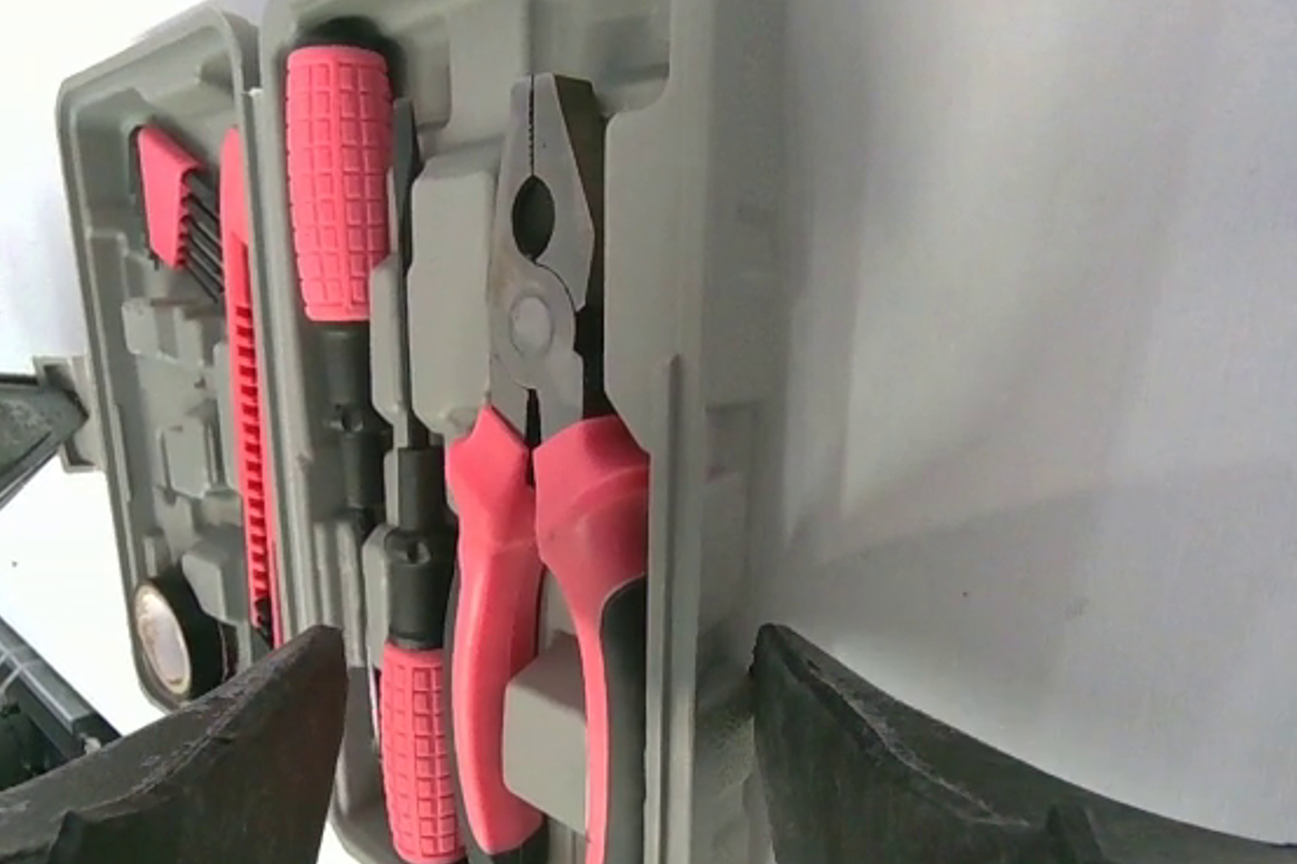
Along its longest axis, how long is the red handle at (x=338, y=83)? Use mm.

It's 54 mm long.

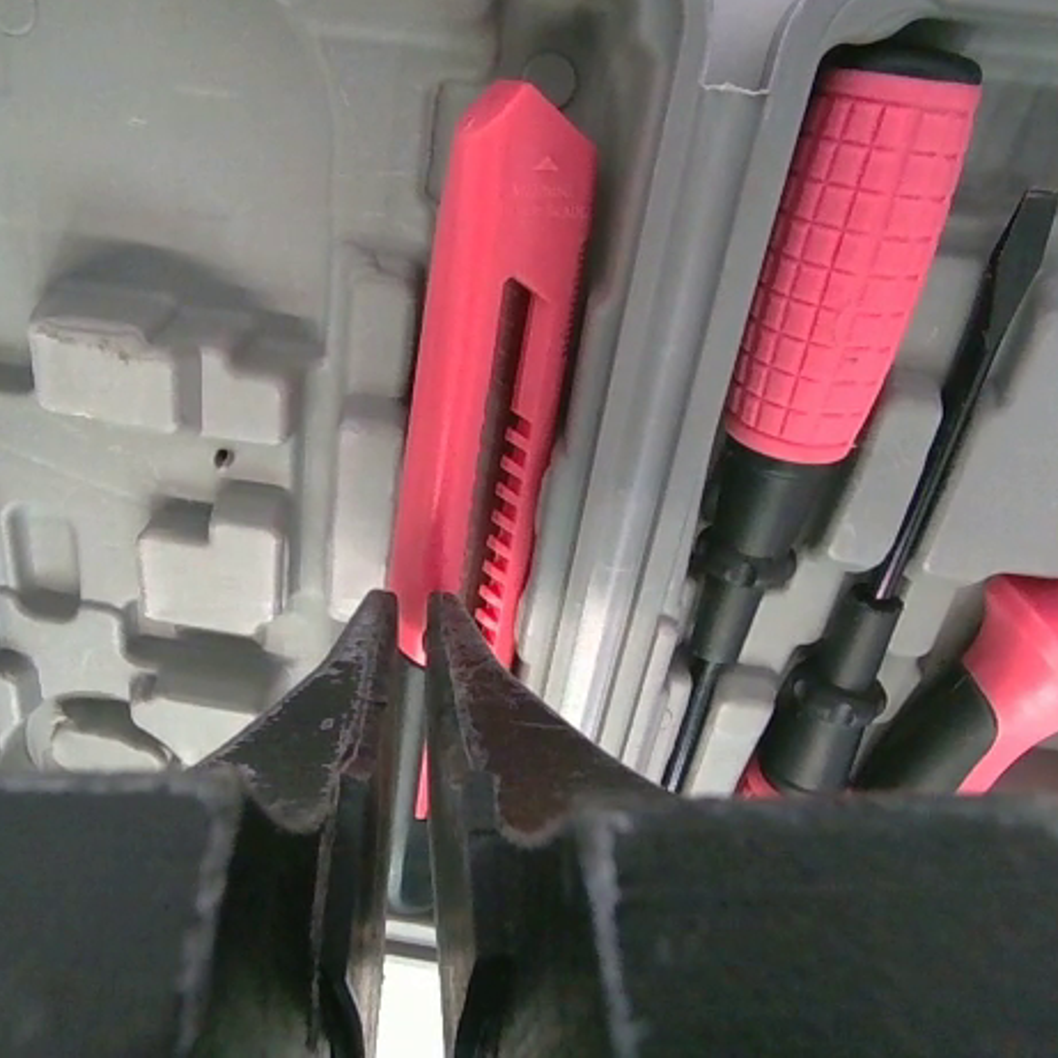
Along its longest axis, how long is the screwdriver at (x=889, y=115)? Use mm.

It's 97 mm long.

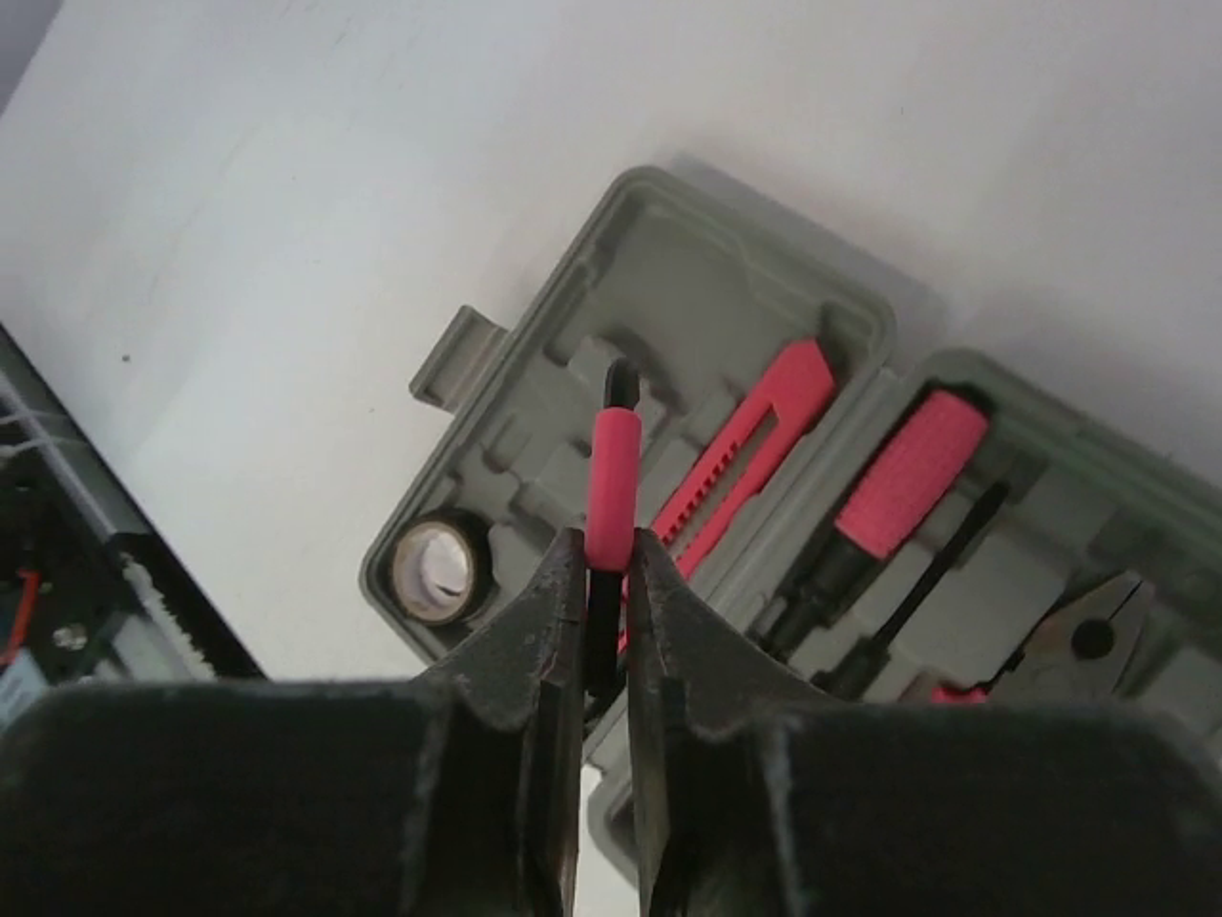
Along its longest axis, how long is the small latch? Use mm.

It's 39 mm long.

